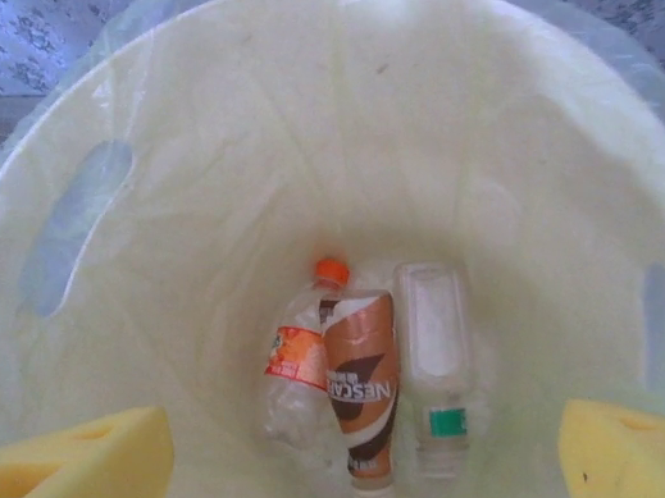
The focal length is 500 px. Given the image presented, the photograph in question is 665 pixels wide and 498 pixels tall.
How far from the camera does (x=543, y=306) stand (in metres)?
0.29

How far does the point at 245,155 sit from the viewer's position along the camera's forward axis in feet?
0.94

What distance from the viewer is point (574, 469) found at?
0.09 metres

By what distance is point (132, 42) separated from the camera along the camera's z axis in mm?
211

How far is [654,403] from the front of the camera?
0.553 feet

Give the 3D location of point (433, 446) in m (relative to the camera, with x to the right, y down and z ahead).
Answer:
(0.077, 0.150, 0.378)

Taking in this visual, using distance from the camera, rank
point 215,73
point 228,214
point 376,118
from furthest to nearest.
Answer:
point 228,214 > point 376,118 > point 215,73

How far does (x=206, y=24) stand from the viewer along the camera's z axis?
0.705 feet

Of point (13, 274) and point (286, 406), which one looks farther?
point (286, 406)

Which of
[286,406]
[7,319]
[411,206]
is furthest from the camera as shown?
[286,406]

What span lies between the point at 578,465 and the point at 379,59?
0.20 meters

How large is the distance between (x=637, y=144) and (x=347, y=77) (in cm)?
13.8

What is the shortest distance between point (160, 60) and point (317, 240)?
0.21 m

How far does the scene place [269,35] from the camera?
0.740ft

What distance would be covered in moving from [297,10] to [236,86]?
0.05m

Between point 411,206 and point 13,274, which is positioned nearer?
point 13,274

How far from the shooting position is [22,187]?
0.670 ft

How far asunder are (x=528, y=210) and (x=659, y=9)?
0.28 meters

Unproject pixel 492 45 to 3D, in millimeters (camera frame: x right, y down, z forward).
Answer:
(66, -84, 201)

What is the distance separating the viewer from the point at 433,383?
0.40m

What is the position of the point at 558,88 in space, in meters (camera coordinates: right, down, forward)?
(0.090, -0.064, 0.193)

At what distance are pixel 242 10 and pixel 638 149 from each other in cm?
16.8
